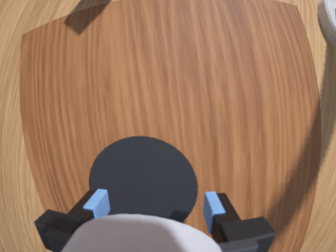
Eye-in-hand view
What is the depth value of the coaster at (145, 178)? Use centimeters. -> approximately 14.4 centimeters
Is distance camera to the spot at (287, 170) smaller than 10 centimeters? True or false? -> false
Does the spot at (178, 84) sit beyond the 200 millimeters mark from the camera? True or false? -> false
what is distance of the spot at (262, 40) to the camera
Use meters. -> approximately 0.141 meters
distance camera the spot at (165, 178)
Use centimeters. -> approximately 14.5 centimeters
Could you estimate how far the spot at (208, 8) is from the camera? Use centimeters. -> approximately 13.7 centimeters
